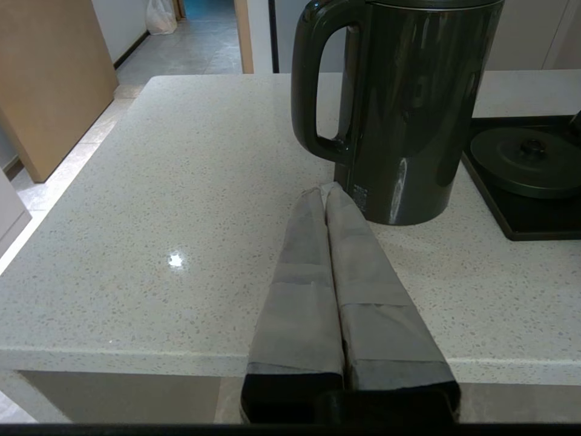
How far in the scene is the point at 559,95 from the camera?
0.693 m

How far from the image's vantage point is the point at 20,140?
2.053 m

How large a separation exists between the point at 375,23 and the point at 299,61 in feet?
0.233

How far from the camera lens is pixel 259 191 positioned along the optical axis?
515mm

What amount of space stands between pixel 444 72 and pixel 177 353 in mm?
334

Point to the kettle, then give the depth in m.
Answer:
[408,108], 0.364 m

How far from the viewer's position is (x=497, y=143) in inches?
21.10

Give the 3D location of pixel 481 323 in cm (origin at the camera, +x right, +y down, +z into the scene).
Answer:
(17.1, 9.5, 35.3)

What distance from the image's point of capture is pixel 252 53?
205.6 centimetres

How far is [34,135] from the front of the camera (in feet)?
7.077

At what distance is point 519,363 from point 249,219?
1.008 ft

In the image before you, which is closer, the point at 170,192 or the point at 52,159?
the point at 170,192

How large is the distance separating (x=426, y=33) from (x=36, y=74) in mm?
2494

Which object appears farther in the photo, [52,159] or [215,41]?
[215,41]

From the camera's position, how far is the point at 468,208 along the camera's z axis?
0.474 metres

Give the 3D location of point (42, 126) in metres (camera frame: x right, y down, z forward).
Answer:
(-1.414, -0.518, 2.230)

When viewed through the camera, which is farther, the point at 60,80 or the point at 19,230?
the point at 60,80

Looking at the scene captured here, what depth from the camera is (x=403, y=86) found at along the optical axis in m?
0.353
